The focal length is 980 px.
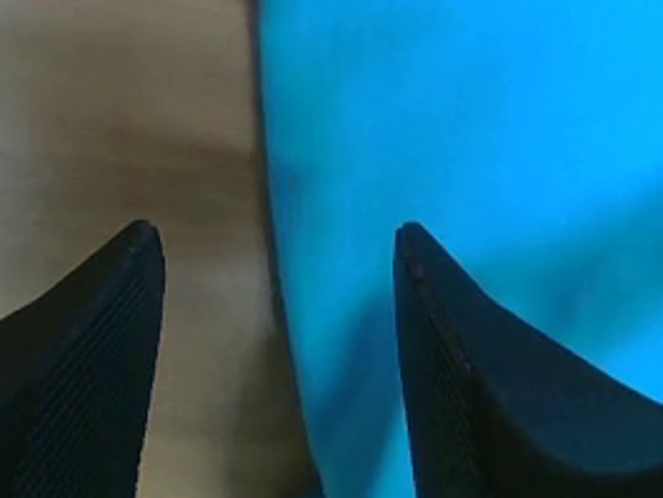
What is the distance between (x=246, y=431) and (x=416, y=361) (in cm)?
8.4

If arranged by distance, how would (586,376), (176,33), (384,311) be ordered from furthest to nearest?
(384,311) → (176,33) → (586,376)

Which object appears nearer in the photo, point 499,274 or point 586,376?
point 586,376

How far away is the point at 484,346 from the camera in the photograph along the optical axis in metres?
0.10

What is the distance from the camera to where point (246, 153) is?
0.541 feet

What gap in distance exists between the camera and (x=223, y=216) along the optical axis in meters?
0.17

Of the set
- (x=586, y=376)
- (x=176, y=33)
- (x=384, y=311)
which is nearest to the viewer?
(x=586, y=376)

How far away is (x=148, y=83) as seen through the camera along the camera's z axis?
0.16 m

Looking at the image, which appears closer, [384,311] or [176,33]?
[176,33]

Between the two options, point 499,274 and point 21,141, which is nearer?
point 21,141

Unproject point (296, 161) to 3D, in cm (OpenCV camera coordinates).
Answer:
(-0.6, -1.5, 16.3)

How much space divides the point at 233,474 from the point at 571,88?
9.4 centimetres

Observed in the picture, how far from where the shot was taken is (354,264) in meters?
0.17

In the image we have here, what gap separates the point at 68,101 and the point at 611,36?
0.09 metres

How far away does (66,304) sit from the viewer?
0.11 metres

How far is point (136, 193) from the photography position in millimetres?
163

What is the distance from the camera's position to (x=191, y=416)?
0.597ft

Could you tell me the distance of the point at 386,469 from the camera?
18.2cm

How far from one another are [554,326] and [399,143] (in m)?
0.04

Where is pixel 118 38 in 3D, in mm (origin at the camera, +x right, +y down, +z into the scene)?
(-34, -33, 153)

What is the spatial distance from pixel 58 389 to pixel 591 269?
4.44 inches

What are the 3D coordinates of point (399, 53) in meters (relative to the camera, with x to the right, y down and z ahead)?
(0.011, -0.033, 0.161)
